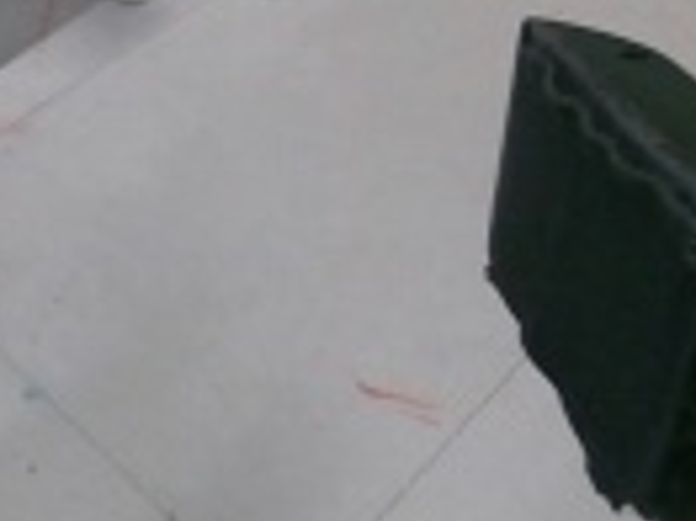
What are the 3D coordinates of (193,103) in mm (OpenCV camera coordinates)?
(-29, -29, 214)

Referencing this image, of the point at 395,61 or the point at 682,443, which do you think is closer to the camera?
the point at 682,443

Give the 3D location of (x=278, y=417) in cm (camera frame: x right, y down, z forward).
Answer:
(-1.1, 2.4, 18.1)

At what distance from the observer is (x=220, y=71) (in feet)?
0.722

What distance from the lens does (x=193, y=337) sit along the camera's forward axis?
186 mm

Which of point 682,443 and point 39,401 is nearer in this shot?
point 682,443

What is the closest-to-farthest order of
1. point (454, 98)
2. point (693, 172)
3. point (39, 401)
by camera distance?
1. point (693, 172)
2. point (39, 401)
3. point (454, 98)

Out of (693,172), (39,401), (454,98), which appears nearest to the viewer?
(693,172)

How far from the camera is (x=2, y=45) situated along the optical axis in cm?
21.2

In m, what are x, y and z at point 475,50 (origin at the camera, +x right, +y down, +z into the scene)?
(0.025, -0.043, 0.240)

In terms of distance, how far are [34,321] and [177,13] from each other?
7.7 cm

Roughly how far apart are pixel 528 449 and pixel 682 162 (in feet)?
0.338

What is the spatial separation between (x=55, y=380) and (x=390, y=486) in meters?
0.054

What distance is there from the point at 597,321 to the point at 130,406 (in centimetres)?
9.3

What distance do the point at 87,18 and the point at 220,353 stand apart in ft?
0.255

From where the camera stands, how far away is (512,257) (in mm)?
117

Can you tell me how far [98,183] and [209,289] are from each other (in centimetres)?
2.8

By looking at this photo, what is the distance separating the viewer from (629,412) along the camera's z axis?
0.323ft

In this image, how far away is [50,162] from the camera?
19.8 cm

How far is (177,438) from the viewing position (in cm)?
17.5

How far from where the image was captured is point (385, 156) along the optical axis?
21.7 cm

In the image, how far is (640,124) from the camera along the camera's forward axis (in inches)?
3.86
